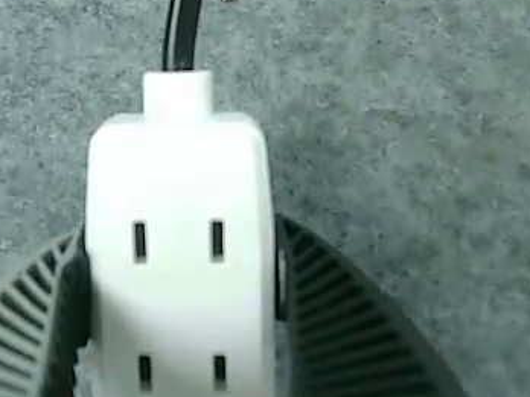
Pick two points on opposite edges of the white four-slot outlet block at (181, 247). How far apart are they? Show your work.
Physical size ≈ 3.0 cm
Edge pixels: (86, 247), (273, 247)
Apparent size = 273 - 86 = 187 px
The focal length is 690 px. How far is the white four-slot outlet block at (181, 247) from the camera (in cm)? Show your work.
Depth = focal length * physical size / apparent size = 690 * 3.0 / 187 = 11.1 cm
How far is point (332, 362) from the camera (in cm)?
8.9
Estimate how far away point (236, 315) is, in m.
0.11
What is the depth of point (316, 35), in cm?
20.9
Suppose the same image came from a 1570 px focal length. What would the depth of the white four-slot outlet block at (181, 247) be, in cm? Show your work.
Depth = focal length * physical size / apparent size = 1570 * 3.0 / 187 = 25.2 cm
